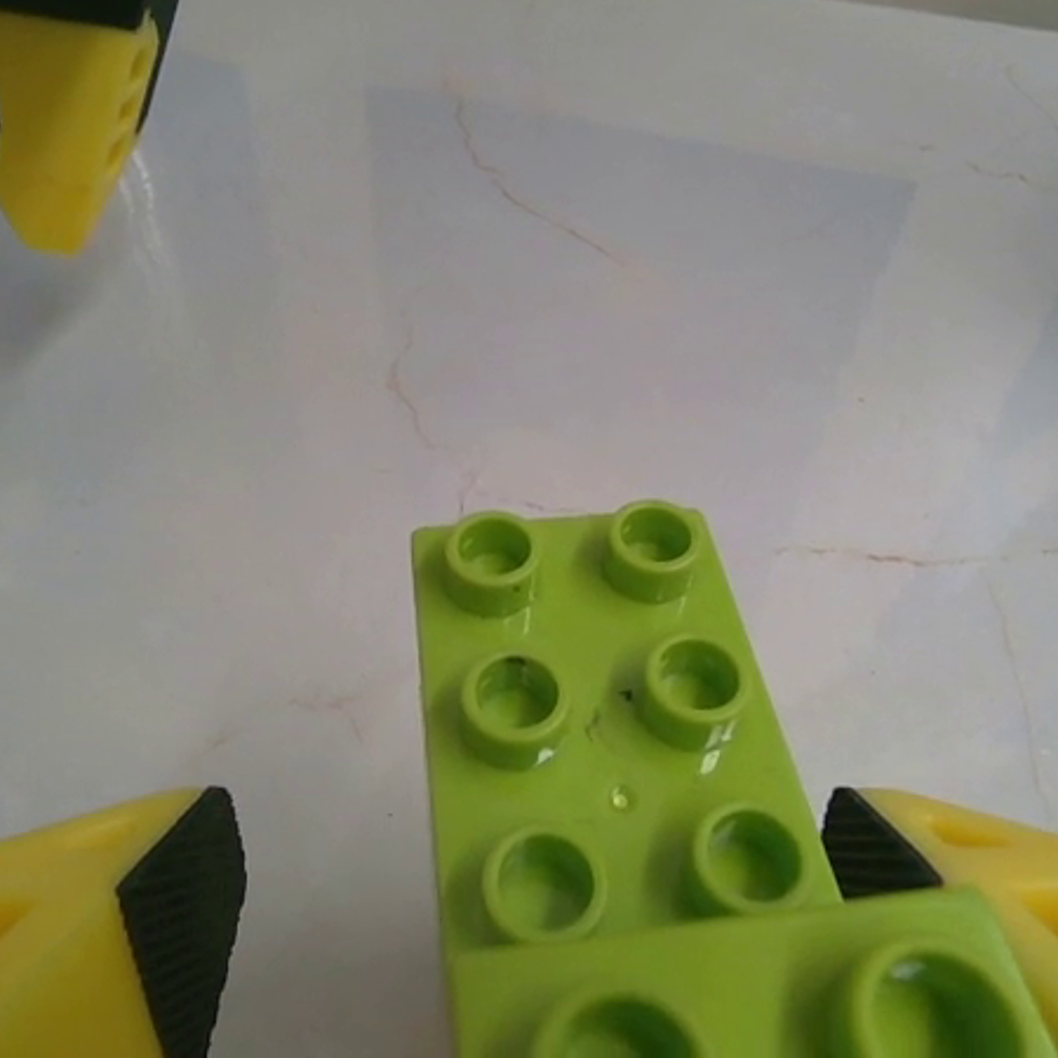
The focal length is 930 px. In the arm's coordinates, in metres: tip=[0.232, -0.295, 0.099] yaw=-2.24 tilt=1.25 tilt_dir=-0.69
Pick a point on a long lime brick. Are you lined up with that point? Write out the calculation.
Long lime brick: at (591, 682)
Where the gripper would land if lowered straight down: (531, 836)
Offset right in the image ≈ 0.004 m
Offset up in the image ≈ 0.005 m
Image right, in the arm's axes = (cos(yaw), sin(yaw)) = (cos(-2.24), sin(-2.24)) = (-0.620, -0.784)
Image up, in the arm's axes = (-sin(yaw), cos(yaw)) = (0.784, -0.620)
Move = offset right × image right + offset up × image up = 0.004 × (-0.620, -0.784) + 0.005 × (0.784, -0.620) = (0.001, -0.006) m
Goal = tip + move = (0.232, -0.295) + (0.001, -0.006) = (0.233, -0.301) m
Distance to move = √(0.001² + (-0.006)²) = 0.006 m
Lined up (within 0.02 m)? 0.006 < 0.02, so yes
